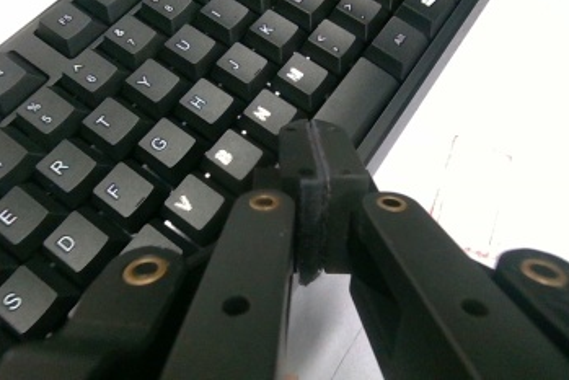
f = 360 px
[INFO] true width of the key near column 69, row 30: 1.9 cm
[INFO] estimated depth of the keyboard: 11.0 cm
